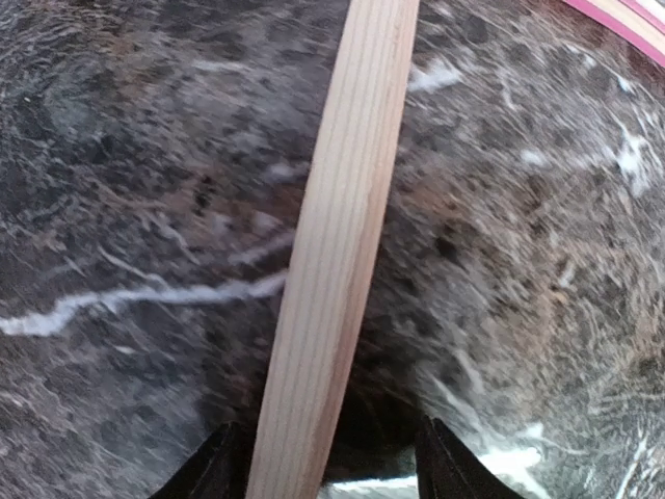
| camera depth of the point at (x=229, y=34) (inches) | 3.8 |
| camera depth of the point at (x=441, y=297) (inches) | 3.9 |
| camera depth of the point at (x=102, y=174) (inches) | 3.8 |
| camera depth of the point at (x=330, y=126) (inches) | 3.3 |
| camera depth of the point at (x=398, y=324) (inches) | 3.8 |
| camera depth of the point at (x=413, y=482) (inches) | 3.8 |
